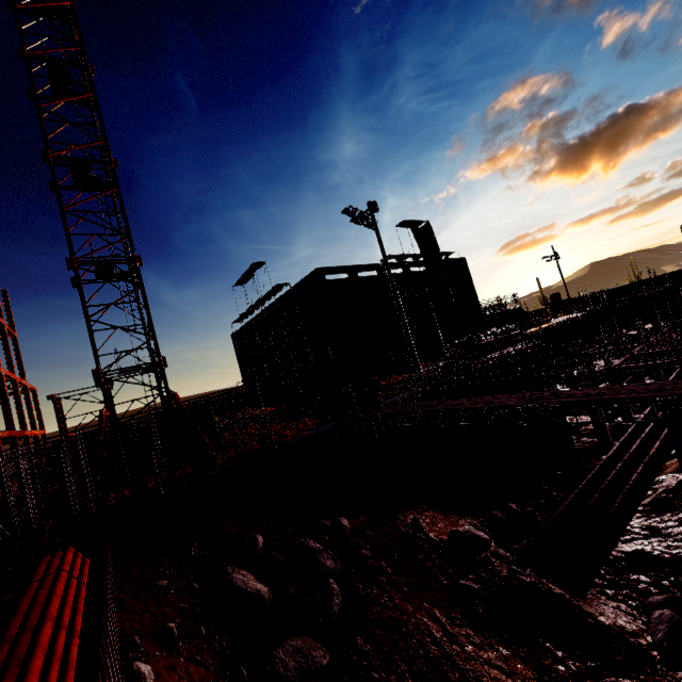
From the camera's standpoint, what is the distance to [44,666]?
305 centimetres

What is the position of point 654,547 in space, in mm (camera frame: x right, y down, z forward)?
(11856, 7790, 12883)

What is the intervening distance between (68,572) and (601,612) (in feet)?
43.7

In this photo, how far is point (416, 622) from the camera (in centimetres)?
881

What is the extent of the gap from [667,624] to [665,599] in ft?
5.69

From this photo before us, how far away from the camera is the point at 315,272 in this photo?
106ft

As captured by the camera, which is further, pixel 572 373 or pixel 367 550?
pixel 572 373

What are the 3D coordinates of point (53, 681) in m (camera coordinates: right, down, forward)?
(-2.44, 2.90, 2.90)

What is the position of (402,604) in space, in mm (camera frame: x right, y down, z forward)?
(1692, 7281, 9414)

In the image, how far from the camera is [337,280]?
38.1 metres

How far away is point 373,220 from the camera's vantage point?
20547 mm

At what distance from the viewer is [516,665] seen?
830 cm

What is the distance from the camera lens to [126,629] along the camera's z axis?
700 cm

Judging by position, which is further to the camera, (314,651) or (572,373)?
(572,373)

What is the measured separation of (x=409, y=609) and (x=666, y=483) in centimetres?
1517

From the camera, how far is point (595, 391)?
8594mm

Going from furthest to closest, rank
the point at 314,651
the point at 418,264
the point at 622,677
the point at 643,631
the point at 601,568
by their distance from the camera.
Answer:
the point at 418,264 > the point at 601,568 > the point at 643,631 > the point at 622,677 > the point at 314,651

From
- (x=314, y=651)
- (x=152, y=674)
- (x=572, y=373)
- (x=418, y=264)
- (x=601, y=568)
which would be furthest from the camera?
(x=418, y=264)

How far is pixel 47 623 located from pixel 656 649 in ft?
40.0

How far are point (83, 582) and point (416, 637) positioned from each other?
24.8 ft

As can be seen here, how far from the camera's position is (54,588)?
14.1ft

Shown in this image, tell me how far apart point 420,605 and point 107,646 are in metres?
7.96

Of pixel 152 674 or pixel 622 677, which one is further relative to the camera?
pixel 622 677
